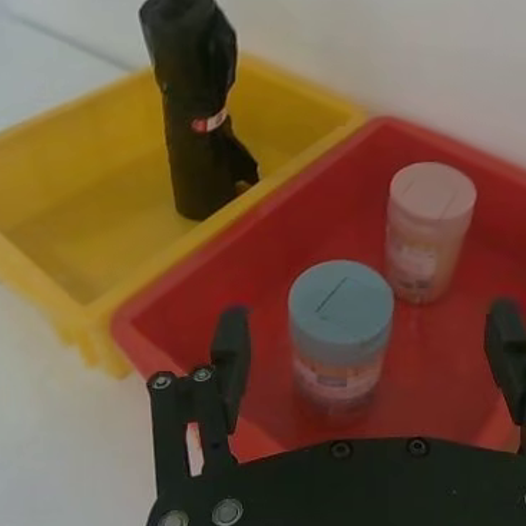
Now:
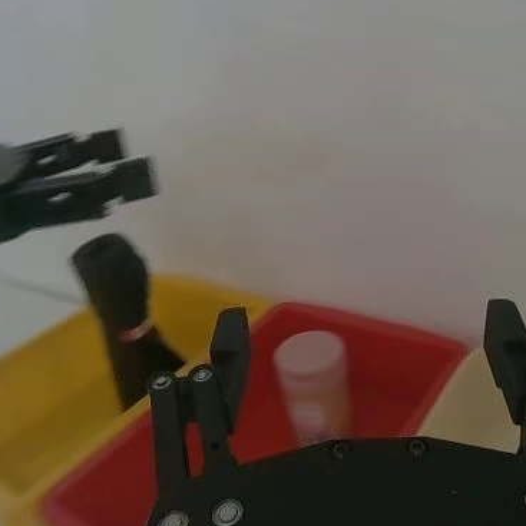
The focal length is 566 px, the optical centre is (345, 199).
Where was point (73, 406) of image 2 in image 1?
[115, 188]
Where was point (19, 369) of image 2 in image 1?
[54, 136]
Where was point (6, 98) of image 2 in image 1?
out of view
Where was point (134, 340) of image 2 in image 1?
[205, 131]
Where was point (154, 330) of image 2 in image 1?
[227, 123]
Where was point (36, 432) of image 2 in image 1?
[74, 210]
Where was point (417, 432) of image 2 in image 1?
out of view
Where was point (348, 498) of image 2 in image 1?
on the gripper
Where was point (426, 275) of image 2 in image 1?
out of view
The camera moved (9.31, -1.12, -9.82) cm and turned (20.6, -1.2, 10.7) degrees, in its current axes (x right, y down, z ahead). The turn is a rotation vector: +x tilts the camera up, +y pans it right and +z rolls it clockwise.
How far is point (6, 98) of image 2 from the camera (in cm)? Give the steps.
Match in image 1: out of view, so can't triangulate
Depth ≈ 64.8 cm
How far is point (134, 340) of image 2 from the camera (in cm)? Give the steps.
Match in image 1: (205, 131)
Lens distortion: small
Corrected for the turn = (205, 131) rotated by (-20.6, 1.2, -10.7) degrees = (223, 363)
Disparity in x = 223 - 134 = 89 px
Pixels from centre = 223 - 345 = -122 px
Depth = (focal length * move right - pixels from centre * move ahead) / disparity = (566 * 9.31 - (-122) * (-9.82)) / 89 = (5269.46 - 1198.04) / 89 = 4071.42 / 89 = 45.7 cm
